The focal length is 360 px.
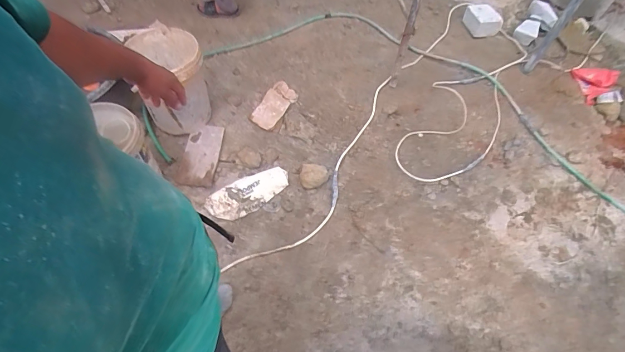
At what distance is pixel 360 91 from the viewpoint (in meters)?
1.914

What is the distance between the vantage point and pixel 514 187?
1609mm

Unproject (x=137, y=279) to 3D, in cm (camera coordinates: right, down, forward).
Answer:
(-14.2, 8.4, 29.1)

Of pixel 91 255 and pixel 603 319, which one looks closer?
pixel 91 255

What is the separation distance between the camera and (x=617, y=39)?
1947 millimetres

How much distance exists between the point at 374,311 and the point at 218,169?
0.912m

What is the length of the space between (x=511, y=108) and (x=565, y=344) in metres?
1.103

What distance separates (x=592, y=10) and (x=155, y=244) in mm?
2469

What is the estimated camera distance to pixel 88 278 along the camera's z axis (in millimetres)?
230

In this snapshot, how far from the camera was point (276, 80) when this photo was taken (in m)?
1.900

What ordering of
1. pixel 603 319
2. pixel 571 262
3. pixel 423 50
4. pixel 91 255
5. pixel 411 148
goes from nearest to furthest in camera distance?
pixel 91 255, pixel 603 319, pixel 571 262, pixel 411 148, pixel 423 50

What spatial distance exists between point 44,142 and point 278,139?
1525 mm

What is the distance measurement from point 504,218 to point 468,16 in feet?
4.008

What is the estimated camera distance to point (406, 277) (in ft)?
4.550

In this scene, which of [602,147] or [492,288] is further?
[602,147]

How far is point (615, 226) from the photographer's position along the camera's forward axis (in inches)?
58.58

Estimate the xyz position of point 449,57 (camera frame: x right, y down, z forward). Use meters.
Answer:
(0.770, -0.667, 2.009)

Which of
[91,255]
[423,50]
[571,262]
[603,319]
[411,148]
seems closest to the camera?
[91,255]

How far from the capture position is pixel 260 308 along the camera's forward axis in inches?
51.55

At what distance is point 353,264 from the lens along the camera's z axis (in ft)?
4.663

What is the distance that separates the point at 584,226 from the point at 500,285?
485 millimetres

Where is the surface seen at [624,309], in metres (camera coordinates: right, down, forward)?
(1.110, 0.475, 1.277)

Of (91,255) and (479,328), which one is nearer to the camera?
(91,255)
